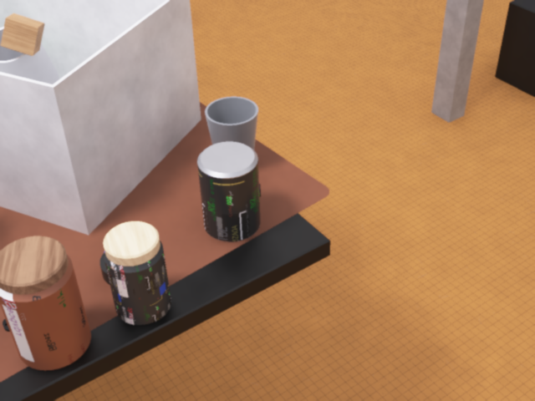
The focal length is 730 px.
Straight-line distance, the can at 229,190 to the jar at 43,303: 262 millimetres.
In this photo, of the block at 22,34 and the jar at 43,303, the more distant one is the block.
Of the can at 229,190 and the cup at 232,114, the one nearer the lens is the can.
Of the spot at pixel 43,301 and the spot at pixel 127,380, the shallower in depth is the spot at pixel 43,301.
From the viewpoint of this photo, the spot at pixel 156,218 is 969 millimetres away.
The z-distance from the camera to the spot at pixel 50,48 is 1202 millimetres.
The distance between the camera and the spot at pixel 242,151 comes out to 894 millimetres.
